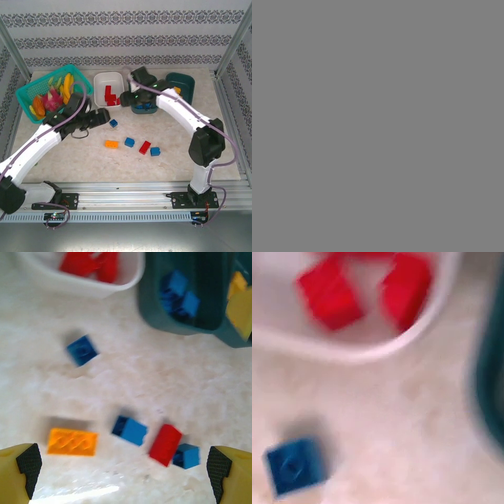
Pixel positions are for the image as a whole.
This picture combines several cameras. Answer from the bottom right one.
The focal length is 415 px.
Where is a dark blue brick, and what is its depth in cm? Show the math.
Position in the image: (295, 465)
Opposite edges: (289, 442), (303, 487)
Apparent span = sqrt((303 - 289)**2 + (487 - 442)**2) = 47 px
Physical span ~ 3.0 cm
Depth = focal length * physical span / apparent span = 415 * 3.0 / 47 = 26.5 cm
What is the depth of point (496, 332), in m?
0.22
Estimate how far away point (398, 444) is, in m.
0.27
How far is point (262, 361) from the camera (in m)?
0.30
